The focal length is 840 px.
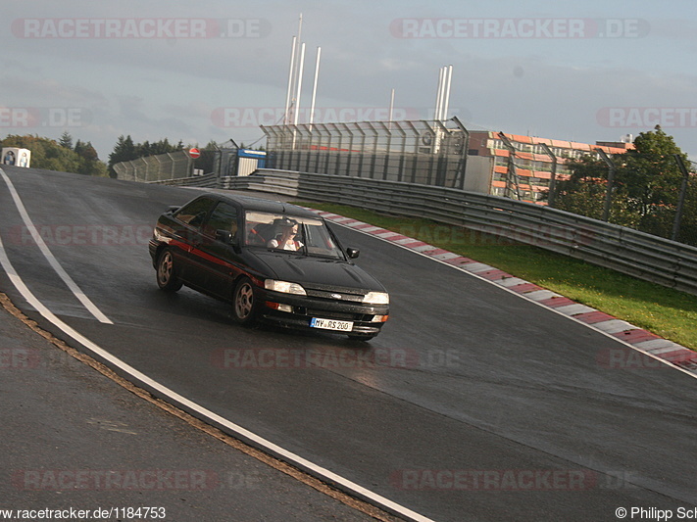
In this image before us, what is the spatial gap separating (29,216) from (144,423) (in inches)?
488

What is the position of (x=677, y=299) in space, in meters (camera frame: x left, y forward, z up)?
(-6.84, 17.59, -0.79)

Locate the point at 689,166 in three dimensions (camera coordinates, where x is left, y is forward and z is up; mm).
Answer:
(-7476, 18571, 2084)

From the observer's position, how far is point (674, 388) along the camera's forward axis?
10.7 metres

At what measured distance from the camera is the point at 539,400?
875cm

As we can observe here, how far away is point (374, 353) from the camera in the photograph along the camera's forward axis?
32.4 ft

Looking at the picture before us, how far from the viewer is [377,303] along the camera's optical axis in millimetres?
10154

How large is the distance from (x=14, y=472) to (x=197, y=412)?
1.81 meters

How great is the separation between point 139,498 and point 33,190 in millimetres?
19018

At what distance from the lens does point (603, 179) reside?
2065 cm

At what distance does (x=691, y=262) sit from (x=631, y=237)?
1.60 m

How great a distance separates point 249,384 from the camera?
7.55 m

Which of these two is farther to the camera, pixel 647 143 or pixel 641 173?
pixel 647 143

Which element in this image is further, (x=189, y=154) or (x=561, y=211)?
(x=189, y=154)

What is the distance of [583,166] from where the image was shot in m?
21.3

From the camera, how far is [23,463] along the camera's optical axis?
4.87 m

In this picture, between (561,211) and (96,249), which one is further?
(561,211)

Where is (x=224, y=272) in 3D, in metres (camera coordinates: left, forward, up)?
(1.54, 10.52, -0.15)

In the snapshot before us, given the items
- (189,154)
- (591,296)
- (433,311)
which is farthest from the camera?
(189,154)

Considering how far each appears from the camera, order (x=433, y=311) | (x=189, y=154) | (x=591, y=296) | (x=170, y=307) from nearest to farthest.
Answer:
(x=170, y=307), (x=433, y=311), (x=591, y=296), (x=189, y=154)

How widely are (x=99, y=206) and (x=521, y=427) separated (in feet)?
52.0

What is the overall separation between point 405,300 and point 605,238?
7997 mm

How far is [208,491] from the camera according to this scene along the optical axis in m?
4.94
